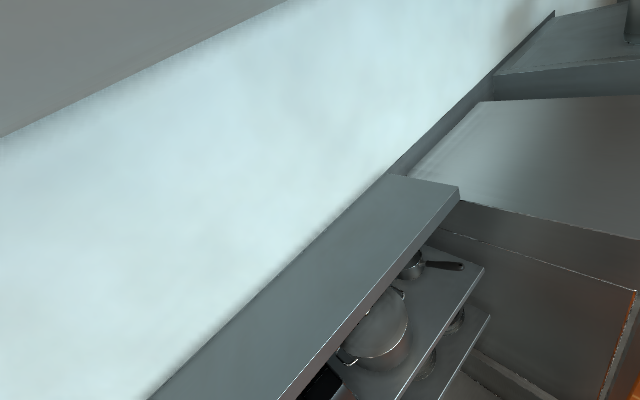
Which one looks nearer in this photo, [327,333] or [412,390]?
[327,333]

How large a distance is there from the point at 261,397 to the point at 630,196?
962 millimetres

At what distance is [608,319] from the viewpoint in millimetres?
769

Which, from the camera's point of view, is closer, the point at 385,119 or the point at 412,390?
the point at 385,119

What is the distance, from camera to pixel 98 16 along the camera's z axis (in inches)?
5.43

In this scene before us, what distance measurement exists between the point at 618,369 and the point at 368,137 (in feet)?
3.468

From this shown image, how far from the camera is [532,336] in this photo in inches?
41.79

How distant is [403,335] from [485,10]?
4.446 feet

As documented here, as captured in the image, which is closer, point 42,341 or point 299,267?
point 42,341

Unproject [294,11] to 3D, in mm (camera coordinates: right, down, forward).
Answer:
(-63, -466, 691)

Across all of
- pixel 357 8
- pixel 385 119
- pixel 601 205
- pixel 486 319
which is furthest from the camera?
pixel 486 319

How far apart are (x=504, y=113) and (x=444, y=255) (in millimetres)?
642

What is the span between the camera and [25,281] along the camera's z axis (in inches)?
19.72

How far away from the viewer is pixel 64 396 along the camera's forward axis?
0.577m

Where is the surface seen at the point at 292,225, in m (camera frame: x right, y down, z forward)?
(-0.082, 0.076, 0.833)

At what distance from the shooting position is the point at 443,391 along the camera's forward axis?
100.0 centimetres

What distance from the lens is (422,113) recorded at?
1.095 meters

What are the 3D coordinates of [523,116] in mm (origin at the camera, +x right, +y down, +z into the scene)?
(790, -324, 1085)

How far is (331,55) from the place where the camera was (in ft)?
2.572

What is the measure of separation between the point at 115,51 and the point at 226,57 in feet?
1.397

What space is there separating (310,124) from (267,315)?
0.533 meters

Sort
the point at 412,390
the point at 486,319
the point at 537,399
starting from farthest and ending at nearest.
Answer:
the point at 537,399, the point at 486,319, the point at 412,390

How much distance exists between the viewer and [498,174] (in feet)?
2.948
